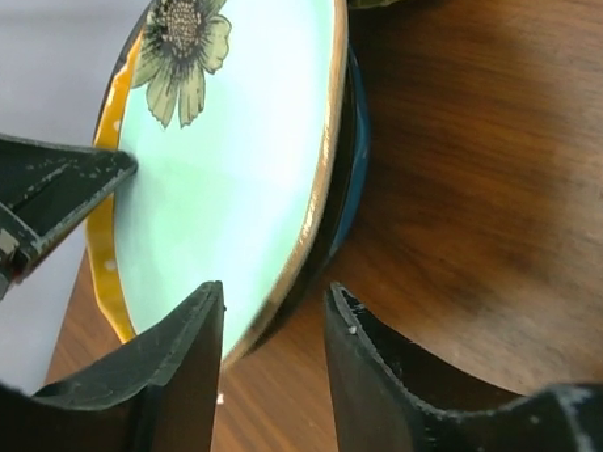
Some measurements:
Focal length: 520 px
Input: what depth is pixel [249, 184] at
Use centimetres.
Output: approx. 19.7 cm
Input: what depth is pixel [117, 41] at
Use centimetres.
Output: approx. 42.4 cm
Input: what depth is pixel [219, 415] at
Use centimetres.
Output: approx. 31.7 cm
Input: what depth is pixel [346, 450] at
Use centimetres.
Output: approx. 10.4 cm
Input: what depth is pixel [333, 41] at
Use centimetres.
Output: approx. 14.8 cm
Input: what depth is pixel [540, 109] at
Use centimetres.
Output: approx. 20.7 cm
